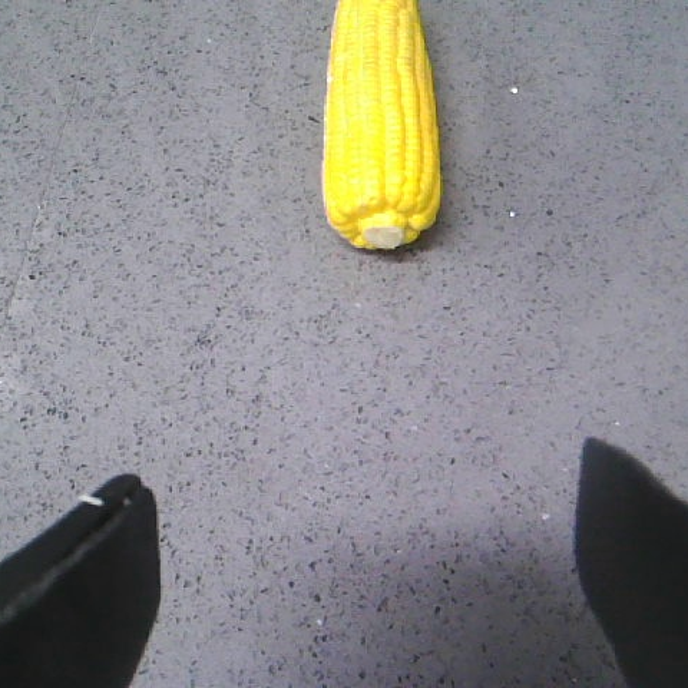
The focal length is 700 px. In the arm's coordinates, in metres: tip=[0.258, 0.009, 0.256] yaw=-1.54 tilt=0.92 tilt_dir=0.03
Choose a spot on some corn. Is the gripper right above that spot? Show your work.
Corn: at (380, 171)
Where the gripper would land: (378, 650)
Offset right in the image ≈ 0.004 m
Offset up in the image ≈ 0.174 m
Image right, in the arm's axes = (cos(yaw), sin(yaw)) = (cos(-1.54), sin(-1.54)) = (0.031, -1.000)
Image up, in the arm's axes = (-sin(yaw), cos(yaw)) = (1.000, 0.031)
Move = offset right · image right + offset up · image up = 0.004 · (0.031, -1.000) + 0.174 · (1.000, 0.031) = (0.174, 0.001) m
Target = tip + move = (0.258, 0.009) + (0.174, 0.001) = (0.432, 0.010) m
Length of the move = √(0.174² + 0.001²) = 0.174 m
Lined up (within 0.02 m)? 0.174 ≥ 0.02, so no
